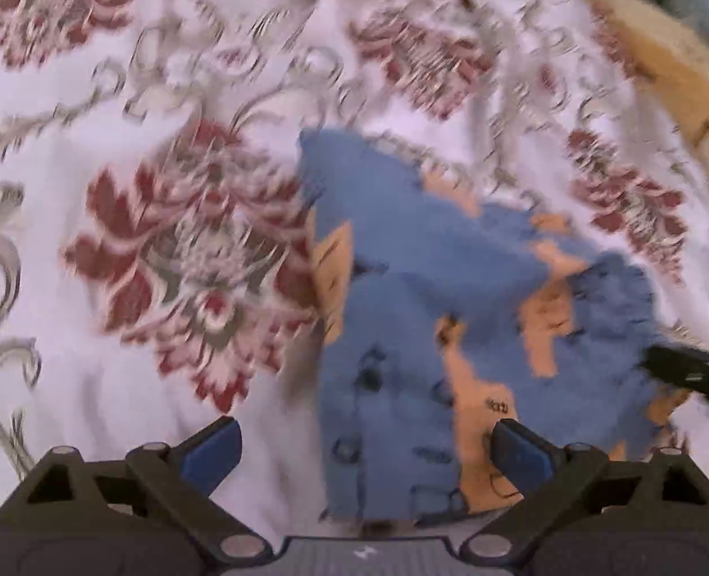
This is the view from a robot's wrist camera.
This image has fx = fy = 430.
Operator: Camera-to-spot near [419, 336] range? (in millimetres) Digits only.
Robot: 149
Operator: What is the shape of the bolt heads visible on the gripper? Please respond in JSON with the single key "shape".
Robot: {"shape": "round"}
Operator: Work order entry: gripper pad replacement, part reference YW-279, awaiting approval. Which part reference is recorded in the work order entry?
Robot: YW-279
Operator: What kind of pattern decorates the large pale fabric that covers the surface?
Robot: Ornate floral motifs with scrolls
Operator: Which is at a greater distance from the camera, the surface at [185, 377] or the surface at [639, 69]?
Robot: surface at [639, 69]
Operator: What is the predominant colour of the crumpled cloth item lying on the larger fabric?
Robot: The crumpled cloth item is predominantly blue.
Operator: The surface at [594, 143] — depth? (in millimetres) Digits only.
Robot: 384
